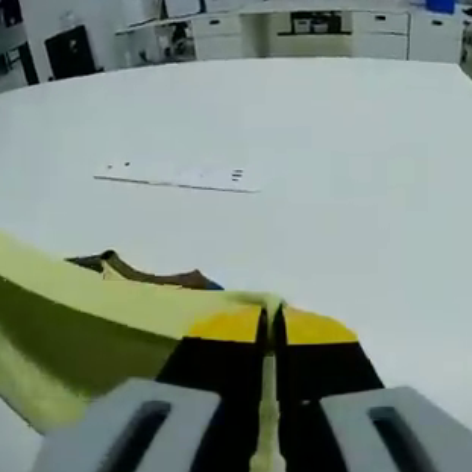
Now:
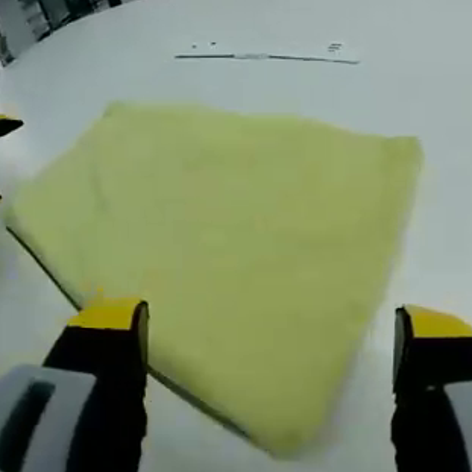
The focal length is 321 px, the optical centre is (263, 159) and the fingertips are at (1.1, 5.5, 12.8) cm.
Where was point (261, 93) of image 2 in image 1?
[176, 230]
